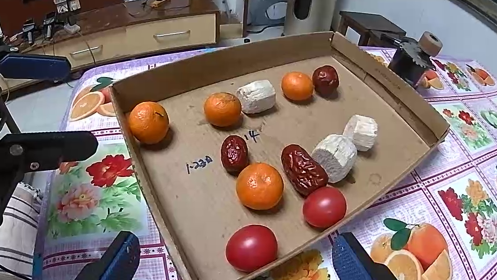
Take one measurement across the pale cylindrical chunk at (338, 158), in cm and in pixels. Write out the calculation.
True size ≈ 3.4 cm
Edges: (324, 138), (348, 173)
Size in the image = √((348 - 324)² + (173 - 138)²) = 42 px
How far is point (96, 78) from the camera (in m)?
0.306
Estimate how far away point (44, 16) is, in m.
1.504
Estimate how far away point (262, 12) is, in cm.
205.1
